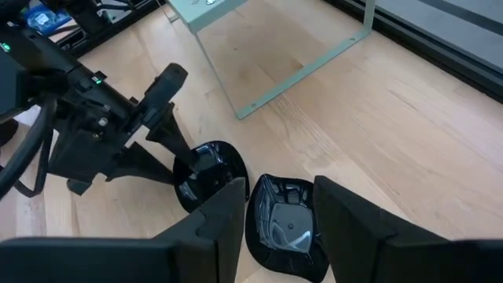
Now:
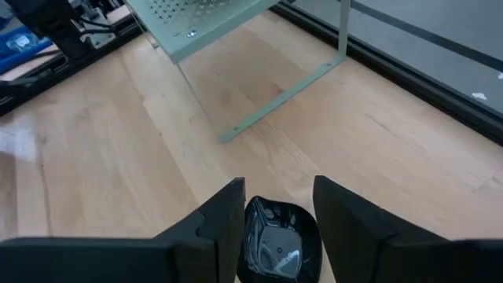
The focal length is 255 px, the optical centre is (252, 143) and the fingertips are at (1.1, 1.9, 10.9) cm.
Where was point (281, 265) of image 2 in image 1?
[292, 241]
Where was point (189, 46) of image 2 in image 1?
[207, 14]
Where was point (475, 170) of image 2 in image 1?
out of view
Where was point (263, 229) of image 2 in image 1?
[274, 205]
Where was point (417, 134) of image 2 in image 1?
[446, 113]
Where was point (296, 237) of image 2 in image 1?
[308, 213]
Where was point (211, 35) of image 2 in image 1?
[230, 3]
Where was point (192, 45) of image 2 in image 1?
[210, 12]
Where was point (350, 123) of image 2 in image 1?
[374, 100]
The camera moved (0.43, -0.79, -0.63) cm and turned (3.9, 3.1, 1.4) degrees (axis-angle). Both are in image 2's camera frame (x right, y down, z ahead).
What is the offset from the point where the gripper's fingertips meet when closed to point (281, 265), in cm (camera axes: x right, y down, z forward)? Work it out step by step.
In image 1: (292, 241)
Lens distortion: small
Corrected for the turn = (292, 241) rotated by (-3.9, -3.1, -1.4) degrees = (282, 260)
Shift in y = 260 − 265 = -5 px, too small to triangulate
Depth ≈ 23.4 cm
Right of the camera = (x − centre x) × depth / focal length = (281 − 252) × 23.4 / 255 = 2.7 cm
Down from the camera = (y − centre y) × depth / focal length = (265 − 143) × 23.4 / 255 = 11.2 cm
From the fingertips = (right, down, depth) − fingertips = (2.7, 11.2, 23.4) − (1.1, 1.9, 10.9) = (1.6, 9.3, 12.5) cm
Would closing now pinch that exact spot? no
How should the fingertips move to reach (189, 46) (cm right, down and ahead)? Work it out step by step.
In image 1: (207, 14)
Lens distortion: small
Corrected for the turn = (207, 14) rotated by (-3.9, -3.1, -1.4) degrees = (191, 35)
Shift in y = 35 − 46 = -11 px
Pixels from centre = 35 − 143 = -108 px
Depth = (focal length × move down − pixels from centre × move ahead) / shift = (255 × (-0.79) − (-108) × (-0.63)) / (-11) = (-201.45 − 68.04) / (-11) = -269.49 / (-11) = 24.5 cm
Right of the camera = (x − centre x) × depth / focal length = (189 − 252) × 24.5 / 255 = -6.1 cm
Down from the camera = (y − centre y) × depth / focal length = (46 − 143) × 24.5 / 255 = -9.3 cm
From the fingertips = (right, down, depth) − fingertips = (-6.1, -9.3, 24.5) − (1.1, 1.9, 10.9) = (-7.2, -11.2, 13.6) cm
Would closing now pinch that exact spot? no
